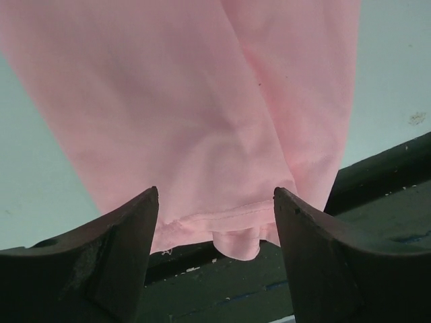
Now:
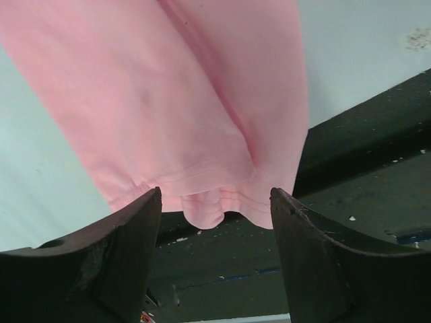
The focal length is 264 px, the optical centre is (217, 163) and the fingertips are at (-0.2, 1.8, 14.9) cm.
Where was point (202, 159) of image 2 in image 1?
[251, 200]
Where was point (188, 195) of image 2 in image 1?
[228, 231]
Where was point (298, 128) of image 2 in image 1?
[332, 172]
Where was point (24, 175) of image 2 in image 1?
out of view
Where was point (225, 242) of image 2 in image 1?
[238, 266]
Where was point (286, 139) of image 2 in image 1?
[323, 181]
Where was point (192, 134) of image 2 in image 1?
[244, 178]
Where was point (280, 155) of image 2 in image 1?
[318, 194]
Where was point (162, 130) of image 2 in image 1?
[212, 173]
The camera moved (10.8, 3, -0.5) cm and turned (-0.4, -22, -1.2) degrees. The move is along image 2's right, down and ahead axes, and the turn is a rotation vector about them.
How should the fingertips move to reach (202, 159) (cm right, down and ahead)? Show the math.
Same point in image 1: (251, 200)
Lens distortion: small
Without the rotation = (251, 200) rotated by (0.4, 22, 1.2) degrees = (364, 205)
Parallax in x = 364 − 202 = 162 px
Pixels from centre = 364 − 217 = 147 px
Depth = (focal length × move right − pixels from centre × move ahead) / parallax = (264 × 10.8 − 147 × (-0.5)) / 162 = (2851.2 − (-73.5)) / 162 = 2924.7 / 162 = 18.1 cm
Right of the camera = (x − centre x) × depth / focal length = (202 − 217) × 18.1 / 264 = -1.0 cm
Down from the camera = (y − centre y) × depth / focal length = (159 − 163) × 18.1 / 264 = -0.3 cm
Offset = (right, down, depth) − fingertips = (-1.0, -0.3, 18.1) − (-0.2, 1.8, 14.9) = (-0.8, -2.1, 3.2) cm
Between the fingers? no
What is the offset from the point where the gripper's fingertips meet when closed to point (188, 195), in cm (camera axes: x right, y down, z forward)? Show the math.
Same point in image 1: (228, 231)
Lens distortion: small
Without the rotation = (228, 231) rotated by (0.4, 22, 1.2) degrees = (335, 237)
Parallax in x = 335 − 188 = 147 px
Pixels from centre = 335 − 217 = 118 px
Depth = (focal length × move right − pixels from centre × move ahead) / parallax = (264 × 10.8 − 118 × (-0.5)) / 147 = (2851.2 − (-59)) / 147 = 2910.2 / 147 = 19.8 cm
Right of the camera = (x − centre x) × depth / focal length = (188 − 217) × 19.8 / 264 = -2.2 cm
Down from the camera = (y − centre y) × depth / focal length = (195 − 163) × 19.8 / 264 = 2.4 cm
Offset = (right, down, depth) − fingertips = (-2.2, 2.4, 19.8) − (-0.2, 1.8, 14.9) = (-2.0, 0.6, 4.9) cm
Between the fingers? no
